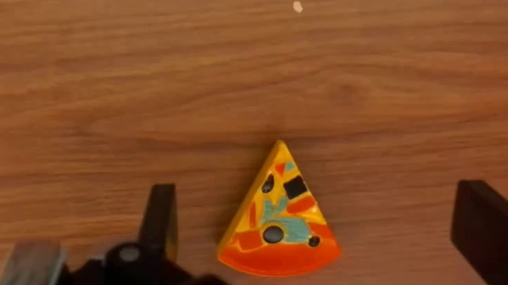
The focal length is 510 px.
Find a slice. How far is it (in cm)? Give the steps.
Location: (276, 244)
Edges: (218, 247), (313, 196)
Apparent size = √((313 − 218)² + (247 − 196)²) = 108 px
Real size ≈ 5.6 cm
Distance from the camera = focal length × real size / apparent size = 510 × 5.6 / 108 = 26.4 cm
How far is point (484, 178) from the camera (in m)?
0.281
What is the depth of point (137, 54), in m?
0.254
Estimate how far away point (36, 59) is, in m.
0.252
